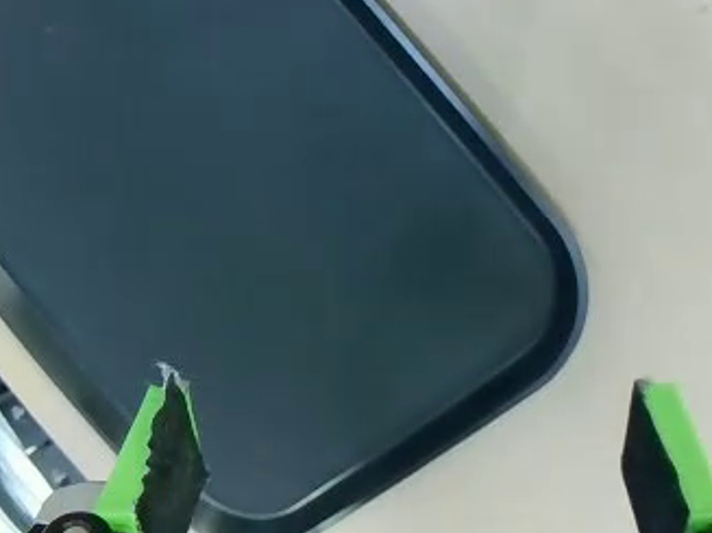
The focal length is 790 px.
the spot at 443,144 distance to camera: 34.0 cm
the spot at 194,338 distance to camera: 39.4 cm
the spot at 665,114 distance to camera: 32.0 cm
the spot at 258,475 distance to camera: 41.0 cm
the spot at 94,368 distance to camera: 41.6 cm
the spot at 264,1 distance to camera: 33.6 cm
